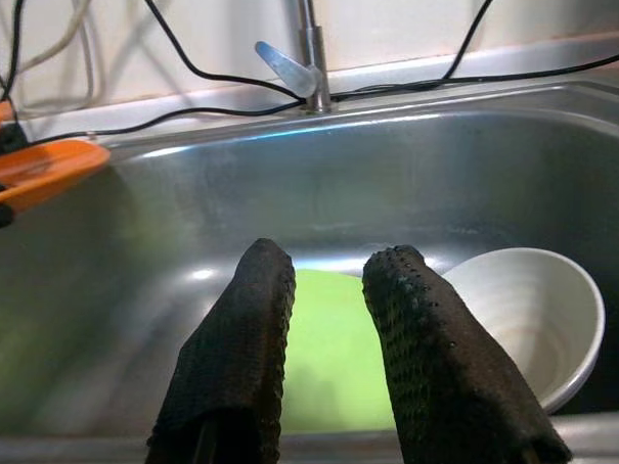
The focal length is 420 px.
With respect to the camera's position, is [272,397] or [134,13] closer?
[272,397]

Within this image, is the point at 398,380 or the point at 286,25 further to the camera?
the point at 286,25

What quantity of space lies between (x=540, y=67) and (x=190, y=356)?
1.726ft

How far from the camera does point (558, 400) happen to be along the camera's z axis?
235mm

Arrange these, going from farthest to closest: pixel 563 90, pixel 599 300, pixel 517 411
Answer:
pixel 563 90 → pixel 599 300 → pixel 517 411

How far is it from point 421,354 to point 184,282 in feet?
1.44

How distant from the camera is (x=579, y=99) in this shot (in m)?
0.36

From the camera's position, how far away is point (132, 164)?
0.43 m

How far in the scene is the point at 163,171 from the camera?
0.44 meters

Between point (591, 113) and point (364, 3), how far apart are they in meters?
0.27

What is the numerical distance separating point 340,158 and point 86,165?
245 millimetres

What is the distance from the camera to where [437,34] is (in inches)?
18.38

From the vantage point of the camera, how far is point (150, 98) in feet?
1.75

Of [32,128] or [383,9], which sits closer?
[383,9]

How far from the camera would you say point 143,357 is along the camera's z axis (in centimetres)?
41.0

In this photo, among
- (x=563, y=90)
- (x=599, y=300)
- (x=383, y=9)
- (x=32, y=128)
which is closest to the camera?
(x=599, y=300)

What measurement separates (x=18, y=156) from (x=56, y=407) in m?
0.23

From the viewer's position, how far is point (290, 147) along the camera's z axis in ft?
1.45

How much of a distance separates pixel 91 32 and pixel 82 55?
0.03 m

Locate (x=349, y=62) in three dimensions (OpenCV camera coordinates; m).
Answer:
(0.049, -0.206, 0.491)

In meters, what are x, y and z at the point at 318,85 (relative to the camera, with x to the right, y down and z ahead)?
(0.010, -0.156, 0.430)

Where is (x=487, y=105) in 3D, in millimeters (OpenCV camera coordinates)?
(174, -123, 395)

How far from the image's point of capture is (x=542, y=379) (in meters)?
0.29
